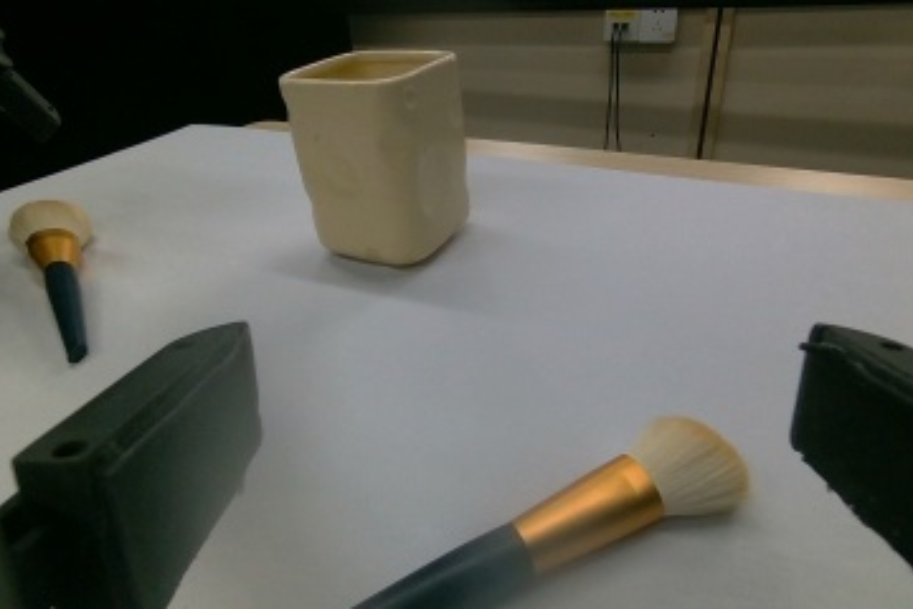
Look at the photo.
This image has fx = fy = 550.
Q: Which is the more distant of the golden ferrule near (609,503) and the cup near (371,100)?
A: I think the cup.
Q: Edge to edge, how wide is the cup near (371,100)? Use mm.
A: roughly 96 millimetres
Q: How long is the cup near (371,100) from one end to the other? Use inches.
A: It's about 5.4 inches long.
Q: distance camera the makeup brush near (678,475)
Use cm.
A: About 17.4 centimetres.
